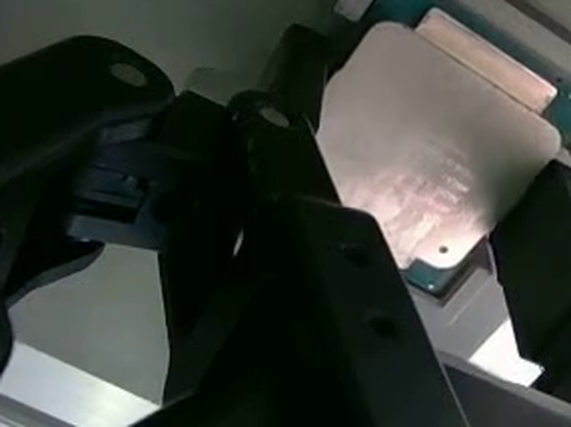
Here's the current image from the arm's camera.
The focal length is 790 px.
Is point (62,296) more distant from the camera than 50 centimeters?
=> nope
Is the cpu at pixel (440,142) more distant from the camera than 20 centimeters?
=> nope
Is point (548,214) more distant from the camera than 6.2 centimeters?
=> yep
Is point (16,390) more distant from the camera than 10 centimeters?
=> yep
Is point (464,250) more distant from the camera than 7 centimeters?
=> yep
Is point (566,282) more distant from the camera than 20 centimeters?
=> nope
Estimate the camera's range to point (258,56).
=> Close to 15.5 centimeters.
